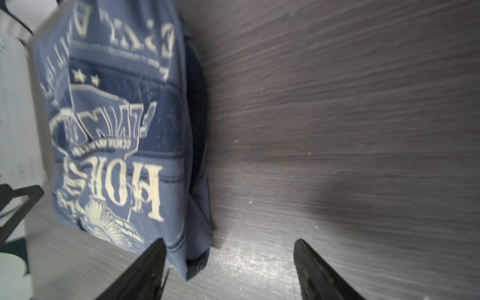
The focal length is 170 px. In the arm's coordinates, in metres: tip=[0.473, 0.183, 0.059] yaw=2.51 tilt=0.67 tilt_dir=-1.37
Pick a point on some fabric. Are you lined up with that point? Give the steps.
Fabric: at (120, 75)
Spot straight below the gripper: (261, 219)
Error right in the picture ≈ -0.095 m
Error up in the picture ≈ 0.101 m
Picture right, in the arm's axes = (cos(yaw), sin(yaw)) = (cos(2.51), sin(2.51)) = (-0.807, 0.590)
Picture up, in the arm's axes = (-sin(yaw), cos(yaw)) = (-0.590, -0.807)
Move = error right × picture right + error up × picture up = -0.095 × (-0.807, 0.590) + 0.101 × (-0.590, -0.807) = (0.017, -0.138) m
Goal = tip + move = (0.473, 0.183) + (0.017, -0.138) = (0.490, 0.045) m
Distance to move = √(0.017² + (-0.138)²) = 0.139 m
Lined up (within 0.02 m)? 0.139 ≥ 0.02, so no
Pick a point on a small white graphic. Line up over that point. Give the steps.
Small white graphic: at (79, 76)
Spot straight below the gripper: (261, 219)
Error right in the picture ≈ -0.136 m
Error up in the picture ≈ 0.105 m
Picture right, in the arm's axes = (cos(yaw), sin(yaw)) = (cos(2.51), sin(2.51)) = (-0.807, 0.590)
Picture up, in the arm's axes = (-sin(yaw), cos(yaw)) = (-0.590, -0.807)
Move = error right × picture right + error up × picture up = -0.136 × (-0.807, 0.590) + 0.105 × (-0.590, -0.807) = (0.048, -0.165) m
Goal = tip + move = (0.473, 0.183) + (0.048, -0.165) = (0.521, 0.018) m
Distance to move = √(0.048² + (-0.165)²) = 0.172 m
Lined up before the move (within 0.02 m)? 0.172 ≥ 0.02, so no
